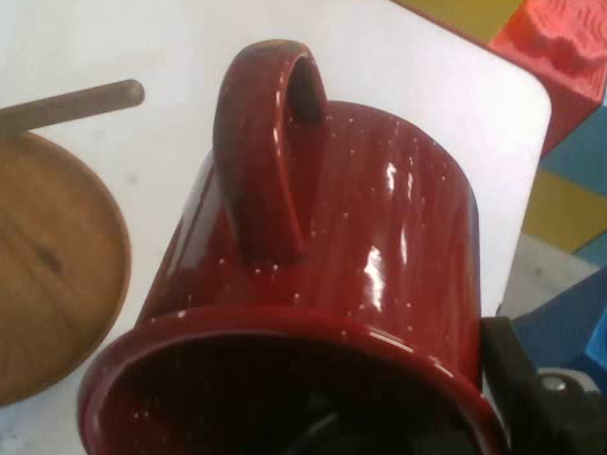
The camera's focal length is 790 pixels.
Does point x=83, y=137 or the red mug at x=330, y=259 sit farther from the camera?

point x=83, y=137

